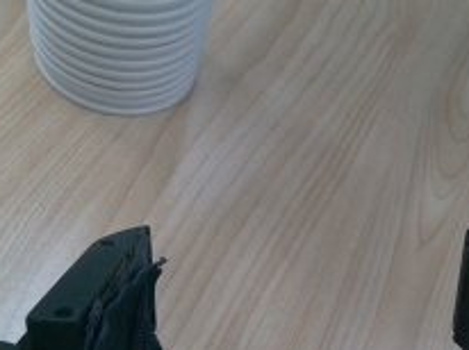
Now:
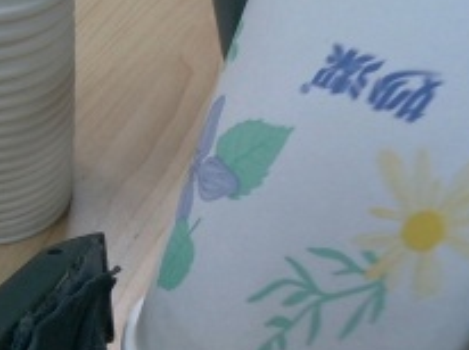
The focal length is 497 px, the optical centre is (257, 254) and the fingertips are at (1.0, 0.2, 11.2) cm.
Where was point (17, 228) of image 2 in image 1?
[146, 101]
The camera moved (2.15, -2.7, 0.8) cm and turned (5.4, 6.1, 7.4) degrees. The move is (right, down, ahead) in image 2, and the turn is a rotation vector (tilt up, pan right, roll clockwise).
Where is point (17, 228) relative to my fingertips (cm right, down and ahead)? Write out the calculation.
Match in image 1: (146, 101)
Lens distortion: small
Corrected for the turn = (146, 101) rotated by (-5.4, -6.1, -7.4) degrees = (76, 166)
Parallax in y = 166 - 228 = -62 px
Pixels from centre = 166 - 254 = -88 px
Depth = (focal length * move down - pixels from centre * move ahead) / parallax = (497 * (-2.7) - (-88) * 0.8) / (-62) = (-1341.9 - (-70.4)) / (-62) = -1271.5 / (-62) = 20.5 cm
Right of the camera = (x - centre x) * depth / focal length = (17 - 257) * 20.5 / 497 = -9.9 cm
Down from the camera = (y - centre y) * depth / focal length = (228 - 254) * 20.5 / 497 = -1.1 cm
From the fingertips = (right, down, depth) - fingertips = (-9.9, -1.1, 20.5) - (1.0, 0.2, 11.2) = (-10.9, -1.3, 9.3) cm
Is that point where the fingertips would close? no
